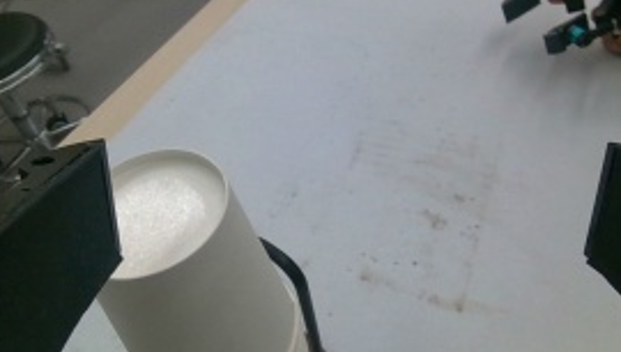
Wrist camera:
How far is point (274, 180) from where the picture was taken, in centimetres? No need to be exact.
Roughly 44 cm from the viewpoint.
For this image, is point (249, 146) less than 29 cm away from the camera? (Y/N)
N.
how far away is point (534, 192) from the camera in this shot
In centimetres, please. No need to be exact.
Point (534, 192) sits about 41 cm away.
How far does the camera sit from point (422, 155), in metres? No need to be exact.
Roughly 0.45 m.
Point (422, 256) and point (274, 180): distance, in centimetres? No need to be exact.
Looks like 14 cm.
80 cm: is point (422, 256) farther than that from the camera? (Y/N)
N.
